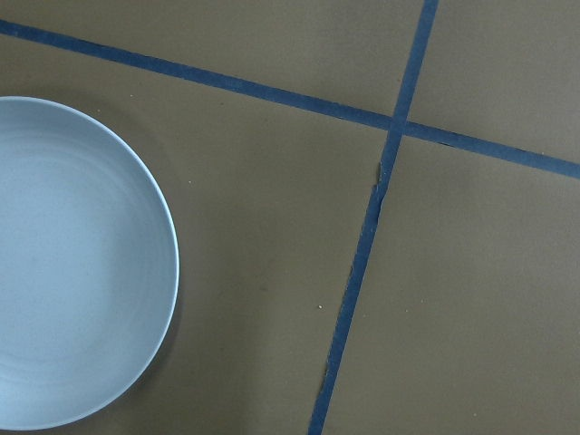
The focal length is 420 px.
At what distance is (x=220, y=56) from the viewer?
305mm

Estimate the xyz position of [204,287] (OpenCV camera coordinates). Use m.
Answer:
(-0.064, 0.053, 0.311)

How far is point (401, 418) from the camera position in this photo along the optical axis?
310 millimetres

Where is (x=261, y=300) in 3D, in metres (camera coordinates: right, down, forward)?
(-0.022, 0.062, 0.310)

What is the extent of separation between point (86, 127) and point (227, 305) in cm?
16.1

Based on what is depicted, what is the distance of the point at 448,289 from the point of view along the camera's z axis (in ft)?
1.004

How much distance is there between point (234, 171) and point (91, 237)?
11.5 centimetres

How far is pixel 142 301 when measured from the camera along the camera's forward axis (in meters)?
0.303

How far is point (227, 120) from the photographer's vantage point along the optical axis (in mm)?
306

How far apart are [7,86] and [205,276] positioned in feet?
0.669

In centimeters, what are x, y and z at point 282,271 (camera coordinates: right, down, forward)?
(-0.7, 4.1, 30.9)

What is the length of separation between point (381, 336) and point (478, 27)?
0.767 ft

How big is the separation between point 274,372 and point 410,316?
0.109m

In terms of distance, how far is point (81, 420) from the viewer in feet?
1.041

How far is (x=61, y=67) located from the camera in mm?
308

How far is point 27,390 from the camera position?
0.991 ft

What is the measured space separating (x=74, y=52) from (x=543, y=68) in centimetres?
34.0

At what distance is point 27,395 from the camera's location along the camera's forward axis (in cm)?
30.1
